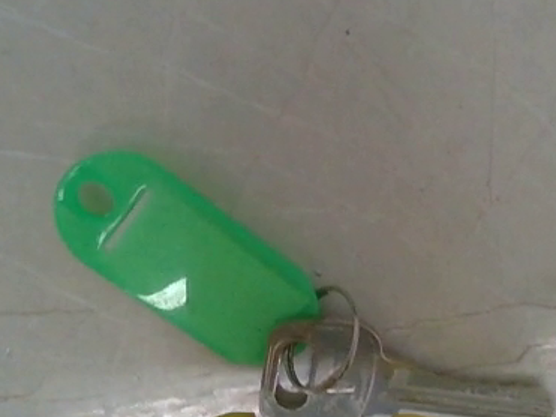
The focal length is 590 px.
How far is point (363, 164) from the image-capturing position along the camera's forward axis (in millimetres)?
96

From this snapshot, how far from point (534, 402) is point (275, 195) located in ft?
0.20

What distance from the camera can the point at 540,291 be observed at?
0.10 meters

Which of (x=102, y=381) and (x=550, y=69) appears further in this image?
(x=102, y=381)

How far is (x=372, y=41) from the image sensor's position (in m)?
0.09

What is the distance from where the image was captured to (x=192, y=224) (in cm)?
9.5

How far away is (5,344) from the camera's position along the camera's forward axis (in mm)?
110

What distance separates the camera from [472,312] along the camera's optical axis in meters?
0.10

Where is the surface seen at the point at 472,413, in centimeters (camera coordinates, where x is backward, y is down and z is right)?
(-10.6, 3.8, 3.6)

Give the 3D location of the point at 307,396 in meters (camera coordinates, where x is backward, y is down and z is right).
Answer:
(-0.108, 0.035, 0.006)

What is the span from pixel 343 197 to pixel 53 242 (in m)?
0.05

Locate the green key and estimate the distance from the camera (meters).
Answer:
(269, 311), 0.100 meters

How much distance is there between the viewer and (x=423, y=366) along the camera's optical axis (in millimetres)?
105

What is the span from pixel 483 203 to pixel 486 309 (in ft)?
0.06

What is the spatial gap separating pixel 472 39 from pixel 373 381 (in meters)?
0.06

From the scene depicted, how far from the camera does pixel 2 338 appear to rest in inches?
4.34
